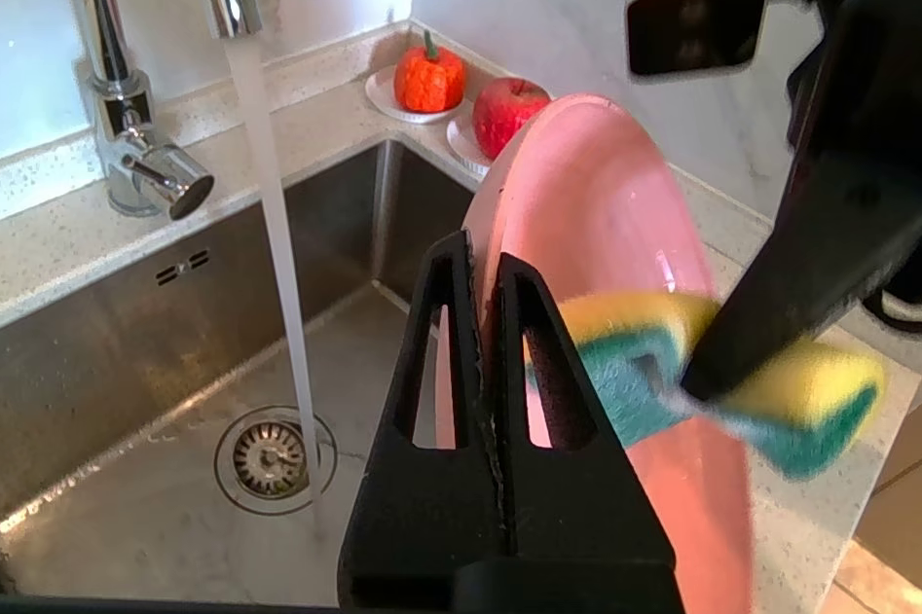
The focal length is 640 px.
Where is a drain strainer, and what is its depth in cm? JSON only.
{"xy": [260, 453], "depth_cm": 66.6}
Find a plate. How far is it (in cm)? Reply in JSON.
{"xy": [381, 93], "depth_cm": 69.6}
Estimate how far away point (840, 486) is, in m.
0.423
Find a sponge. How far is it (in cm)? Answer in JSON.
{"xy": [800, 408], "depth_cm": 14.6}
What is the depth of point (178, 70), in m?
0.562
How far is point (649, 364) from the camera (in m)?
0.159
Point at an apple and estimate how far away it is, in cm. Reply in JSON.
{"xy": [515, 98], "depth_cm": 59.4}
